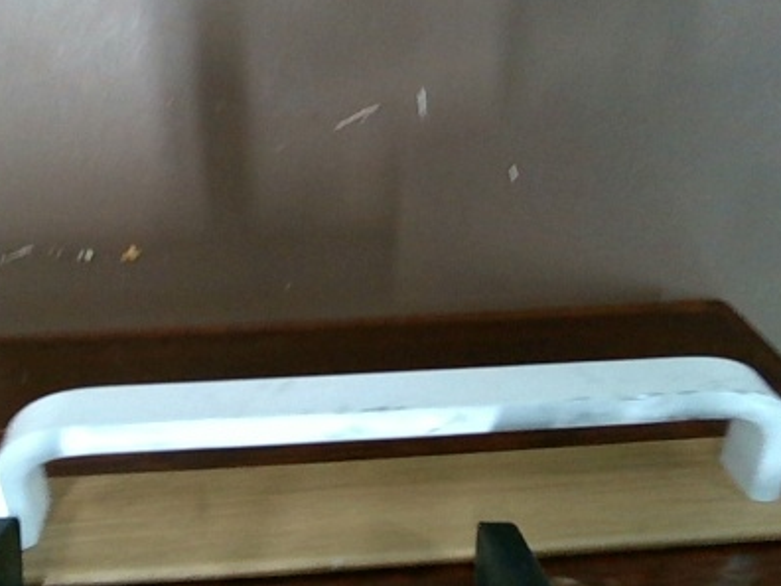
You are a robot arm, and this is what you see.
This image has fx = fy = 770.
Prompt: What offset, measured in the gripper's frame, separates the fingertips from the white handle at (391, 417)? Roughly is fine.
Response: 3 centimetres to the right, 3 centimetres up and 2 centimetres back.

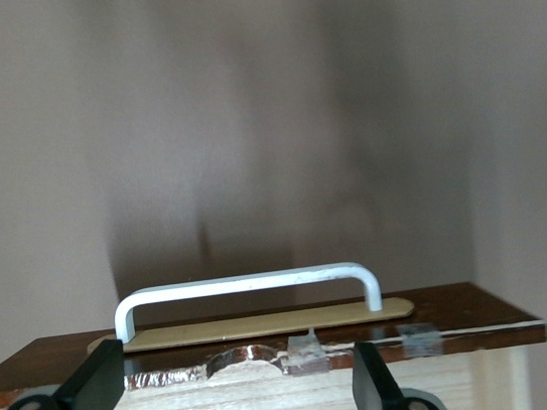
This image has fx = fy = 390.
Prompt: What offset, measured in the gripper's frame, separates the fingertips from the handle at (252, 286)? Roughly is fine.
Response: 0 centimetres to the right, 0 centimetres up and 8 centimetres forward.

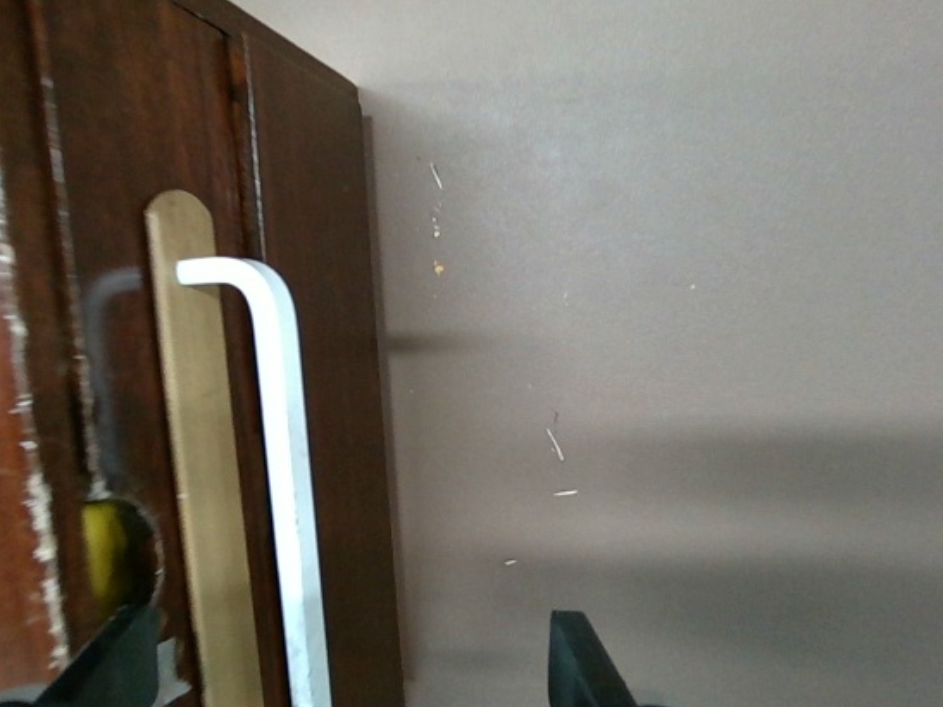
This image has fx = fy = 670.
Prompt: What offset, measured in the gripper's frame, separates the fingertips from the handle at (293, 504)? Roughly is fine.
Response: 2 centimetres to the left, 2 centimetres up and 3 centimetres forward.

